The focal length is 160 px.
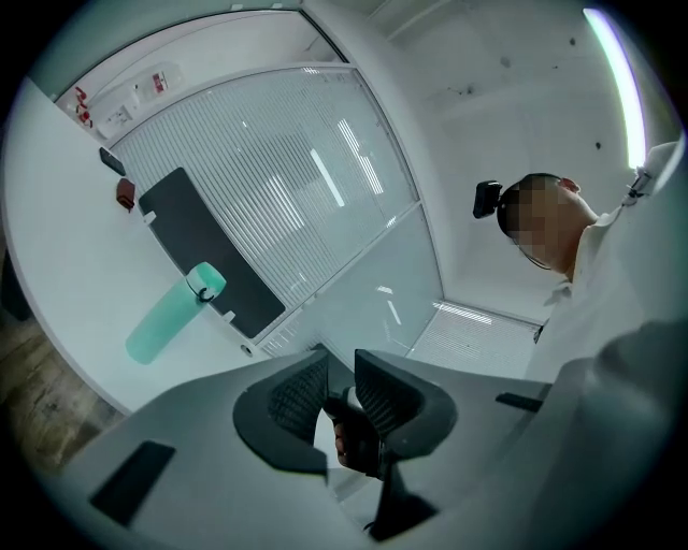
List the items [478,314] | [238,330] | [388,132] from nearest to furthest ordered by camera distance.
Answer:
[238,330], [388,132], [478,314]

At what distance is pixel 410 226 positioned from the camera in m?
1.280

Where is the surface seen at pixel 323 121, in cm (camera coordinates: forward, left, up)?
(75.5, 11.1, 89.7)

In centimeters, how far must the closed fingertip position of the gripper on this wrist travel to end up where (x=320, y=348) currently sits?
93.9

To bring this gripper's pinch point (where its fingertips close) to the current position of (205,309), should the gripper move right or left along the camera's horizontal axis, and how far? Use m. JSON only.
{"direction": "left", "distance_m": 0.557}

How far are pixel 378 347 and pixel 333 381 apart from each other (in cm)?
46.8

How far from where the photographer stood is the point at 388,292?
1.235 m

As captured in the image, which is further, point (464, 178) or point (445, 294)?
point (445, 294)

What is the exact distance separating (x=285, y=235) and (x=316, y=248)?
18.1cm

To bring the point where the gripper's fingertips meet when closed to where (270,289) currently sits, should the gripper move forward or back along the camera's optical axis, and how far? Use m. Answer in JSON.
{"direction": "forward", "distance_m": 0.639}

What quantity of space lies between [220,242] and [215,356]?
0.449 metres

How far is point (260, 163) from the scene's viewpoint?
639 millimetres

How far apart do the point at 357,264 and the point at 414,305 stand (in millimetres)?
841

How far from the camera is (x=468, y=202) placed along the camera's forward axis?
4.747 feet

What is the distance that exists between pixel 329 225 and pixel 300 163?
0.365m

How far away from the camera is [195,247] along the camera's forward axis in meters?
0.532

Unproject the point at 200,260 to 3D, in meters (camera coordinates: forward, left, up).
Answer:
(0.552, 0.589, 0.051)

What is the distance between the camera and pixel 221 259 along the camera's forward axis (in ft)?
1.971

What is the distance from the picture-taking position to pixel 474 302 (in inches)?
62.24

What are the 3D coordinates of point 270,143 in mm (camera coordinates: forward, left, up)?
(639, 352, 641)

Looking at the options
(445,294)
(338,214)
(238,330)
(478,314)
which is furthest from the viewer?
(445,294)

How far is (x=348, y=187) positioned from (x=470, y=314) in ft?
6.048

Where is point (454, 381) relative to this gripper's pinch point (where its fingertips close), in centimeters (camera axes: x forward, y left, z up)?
(-5.7, -4.0, 0.7)

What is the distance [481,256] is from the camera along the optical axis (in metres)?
1.695

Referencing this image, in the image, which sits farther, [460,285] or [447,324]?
[460,285]

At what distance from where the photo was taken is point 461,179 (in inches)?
53.47

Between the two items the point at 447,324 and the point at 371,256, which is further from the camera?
the point at 447,324
